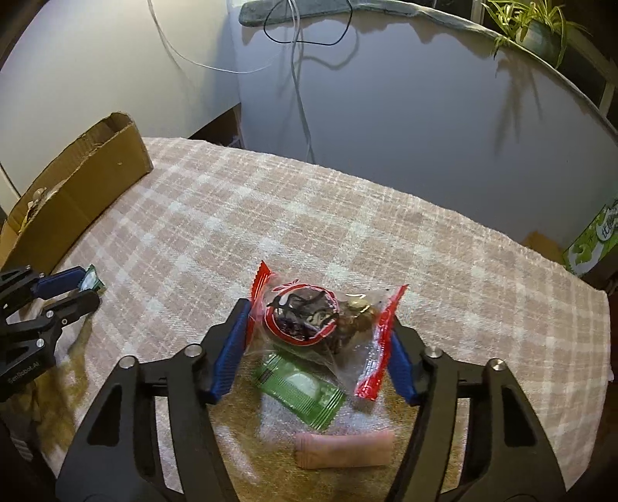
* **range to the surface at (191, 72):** 0.40 m.
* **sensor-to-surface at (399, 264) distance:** 0.15 m.
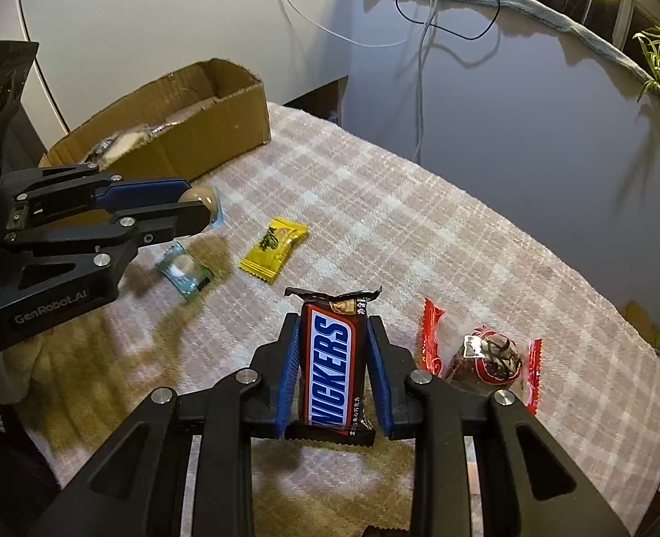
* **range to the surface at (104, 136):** 0.24 m.
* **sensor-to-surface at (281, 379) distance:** 0.08 m.
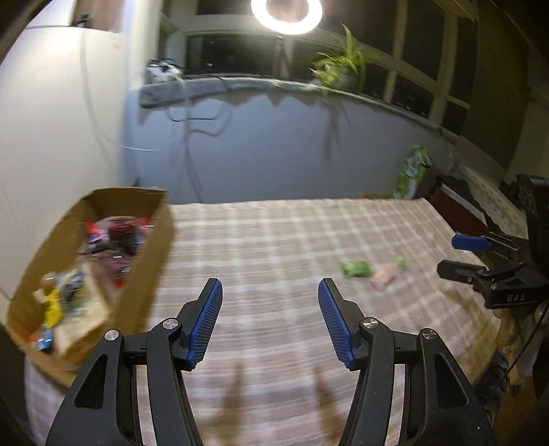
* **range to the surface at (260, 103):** 0.59 m.
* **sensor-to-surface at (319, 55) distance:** 0.64 m.
